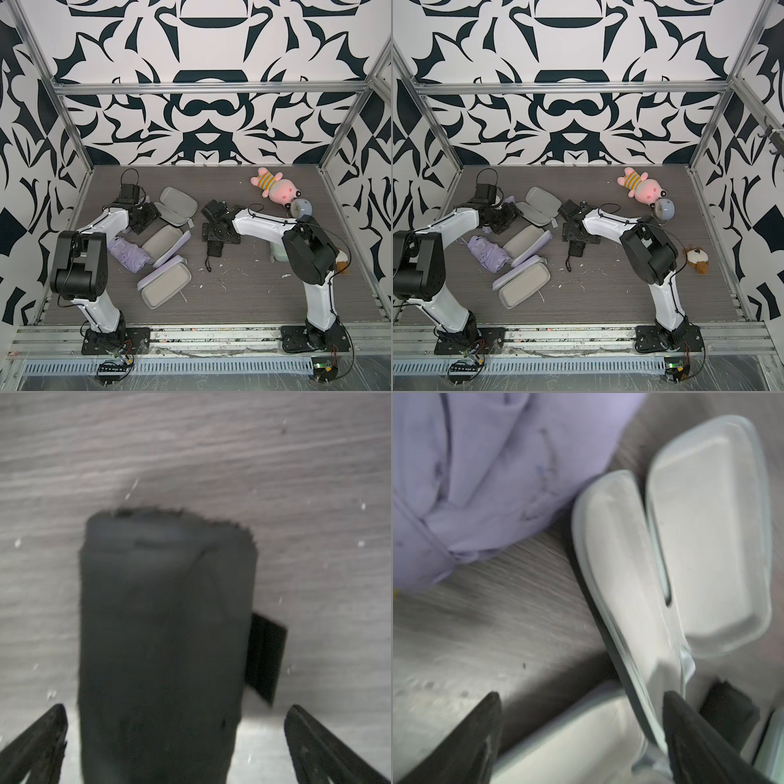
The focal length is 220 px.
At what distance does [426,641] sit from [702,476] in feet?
0.640

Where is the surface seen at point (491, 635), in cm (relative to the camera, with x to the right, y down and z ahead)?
(-5.4, 2.4, 12.0)

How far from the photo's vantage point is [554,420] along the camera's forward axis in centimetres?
6.8

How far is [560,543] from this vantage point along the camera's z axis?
0.131m

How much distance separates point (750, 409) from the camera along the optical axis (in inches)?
8.25

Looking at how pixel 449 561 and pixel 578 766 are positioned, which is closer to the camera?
pixel 449 561

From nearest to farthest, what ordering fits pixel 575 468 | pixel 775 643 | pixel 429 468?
pixel 429 468 → pixel 575 468 → pixel 775 643

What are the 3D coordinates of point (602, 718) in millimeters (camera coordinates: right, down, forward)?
(10, 94, 174)

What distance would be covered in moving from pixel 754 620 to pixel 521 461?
223 mm

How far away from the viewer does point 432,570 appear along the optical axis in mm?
73

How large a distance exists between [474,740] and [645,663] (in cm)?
13.7

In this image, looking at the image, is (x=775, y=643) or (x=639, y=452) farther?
(x=775, y=643)

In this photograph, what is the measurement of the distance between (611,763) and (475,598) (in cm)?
17.5

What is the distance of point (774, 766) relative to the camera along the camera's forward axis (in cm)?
36.6

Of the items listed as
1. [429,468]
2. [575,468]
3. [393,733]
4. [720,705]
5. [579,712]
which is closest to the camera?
[429,468]

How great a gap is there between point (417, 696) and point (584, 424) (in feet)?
0.450

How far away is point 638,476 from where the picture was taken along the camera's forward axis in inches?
6.05

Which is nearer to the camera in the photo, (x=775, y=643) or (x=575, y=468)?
(x=575, y=468)

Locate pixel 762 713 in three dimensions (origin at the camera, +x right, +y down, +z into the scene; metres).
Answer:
(0.284, 0.192, 0.380)

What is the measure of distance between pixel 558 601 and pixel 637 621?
2.58 inches

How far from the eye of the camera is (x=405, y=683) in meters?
0.103

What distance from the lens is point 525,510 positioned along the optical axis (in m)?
0.078

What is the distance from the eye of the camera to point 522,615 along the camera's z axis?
0.417ft
